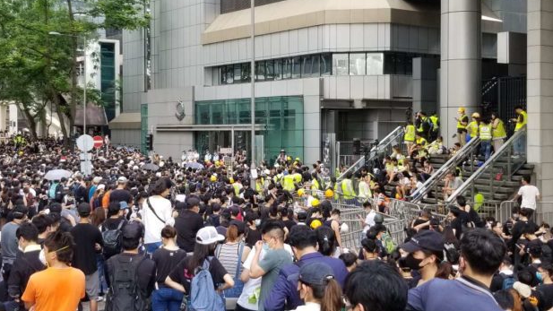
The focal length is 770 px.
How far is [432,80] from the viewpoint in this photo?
34.7 m

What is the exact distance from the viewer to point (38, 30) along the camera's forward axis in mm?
46533

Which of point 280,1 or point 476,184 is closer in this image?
point 476,184

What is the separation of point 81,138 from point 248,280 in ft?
53.4

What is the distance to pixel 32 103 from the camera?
190 ft

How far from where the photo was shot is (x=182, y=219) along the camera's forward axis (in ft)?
34.5

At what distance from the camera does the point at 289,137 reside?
123 ft

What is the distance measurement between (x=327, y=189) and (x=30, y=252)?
1340 centimetres

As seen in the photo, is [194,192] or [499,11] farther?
[499,11]

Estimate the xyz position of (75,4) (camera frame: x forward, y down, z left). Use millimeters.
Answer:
(75451, -15090, 19981)

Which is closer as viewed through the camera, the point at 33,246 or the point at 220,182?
the point at 33,246

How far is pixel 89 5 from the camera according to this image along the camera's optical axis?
5009 centimetres

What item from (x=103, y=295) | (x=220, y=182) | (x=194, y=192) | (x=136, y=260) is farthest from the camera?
(x=220, y=182)

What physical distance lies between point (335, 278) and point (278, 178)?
1785 centimetres

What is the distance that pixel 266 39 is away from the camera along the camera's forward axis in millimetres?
40460

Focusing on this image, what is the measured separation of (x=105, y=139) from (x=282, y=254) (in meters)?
48.3

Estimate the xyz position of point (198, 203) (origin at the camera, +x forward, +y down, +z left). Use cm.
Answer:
(1146, 72, 116)

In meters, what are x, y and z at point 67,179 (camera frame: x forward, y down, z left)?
(22.89, 0.73, 6.29)

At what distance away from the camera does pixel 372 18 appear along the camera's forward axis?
119 ft

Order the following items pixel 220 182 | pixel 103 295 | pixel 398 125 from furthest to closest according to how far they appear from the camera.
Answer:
pixel 398 125 > pixel 220 182 > pixel 103 295

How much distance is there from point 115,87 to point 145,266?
53356mm

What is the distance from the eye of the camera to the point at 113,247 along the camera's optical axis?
10.6 m

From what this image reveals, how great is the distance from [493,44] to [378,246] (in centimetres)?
3399
